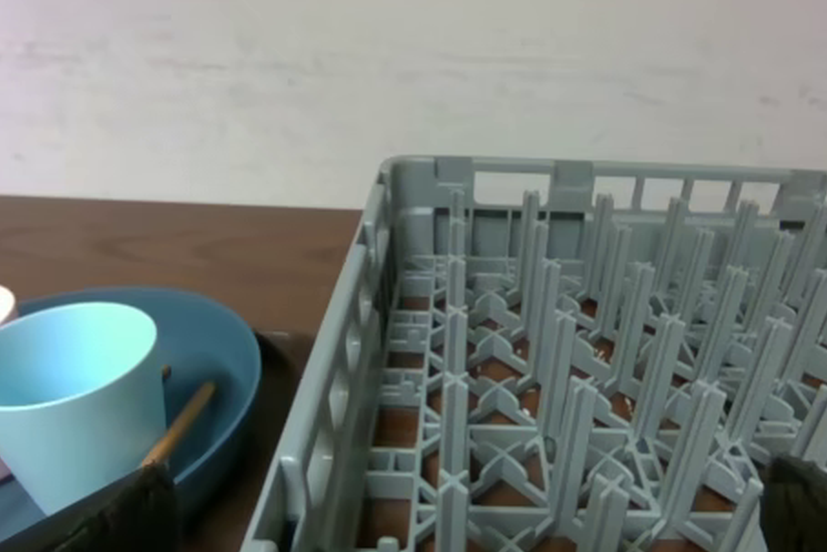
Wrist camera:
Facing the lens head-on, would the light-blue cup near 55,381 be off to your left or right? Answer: right
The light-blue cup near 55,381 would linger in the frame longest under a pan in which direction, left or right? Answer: left
